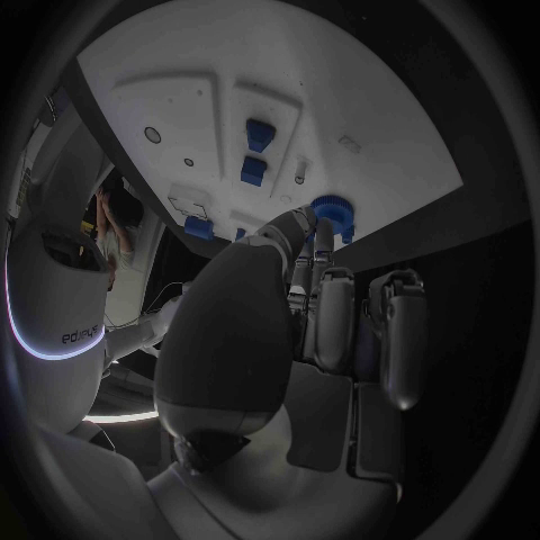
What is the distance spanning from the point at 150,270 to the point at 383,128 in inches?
73.35

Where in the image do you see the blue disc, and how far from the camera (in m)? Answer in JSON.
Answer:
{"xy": [332, 213], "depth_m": 0.180}

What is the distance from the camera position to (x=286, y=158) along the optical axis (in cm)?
14.1

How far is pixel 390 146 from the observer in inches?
3.59

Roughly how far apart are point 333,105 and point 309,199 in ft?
0.36

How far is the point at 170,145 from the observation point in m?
0.13

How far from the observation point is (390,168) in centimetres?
10.8

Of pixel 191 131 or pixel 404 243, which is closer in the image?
pixel 191 131

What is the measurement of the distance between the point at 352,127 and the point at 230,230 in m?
0.30

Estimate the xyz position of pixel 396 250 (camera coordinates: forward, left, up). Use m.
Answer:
(0.239, -0.237, 0.032)

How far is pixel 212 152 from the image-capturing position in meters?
0.14

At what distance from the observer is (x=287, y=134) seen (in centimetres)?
10.8

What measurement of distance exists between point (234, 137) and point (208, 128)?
2.6 cm

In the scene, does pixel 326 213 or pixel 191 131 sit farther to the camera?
pixel 326 213

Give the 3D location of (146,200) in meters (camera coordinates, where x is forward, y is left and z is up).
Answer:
(0.298, 0.319, 0.143)

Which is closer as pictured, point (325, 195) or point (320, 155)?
point (320, 155)

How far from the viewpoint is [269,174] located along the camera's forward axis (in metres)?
0.15

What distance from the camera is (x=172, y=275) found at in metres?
1.42
